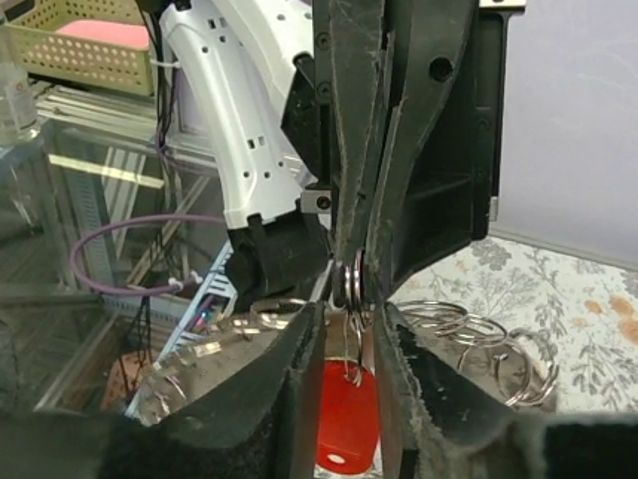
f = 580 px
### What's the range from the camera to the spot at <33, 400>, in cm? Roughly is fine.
54 cm.

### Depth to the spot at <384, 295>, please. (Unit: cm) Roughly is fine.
15 cm.

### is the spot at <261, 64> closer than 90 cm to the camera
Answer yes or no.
Yes.

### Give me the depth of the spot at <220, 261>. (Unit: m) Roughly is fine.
0.68 m.

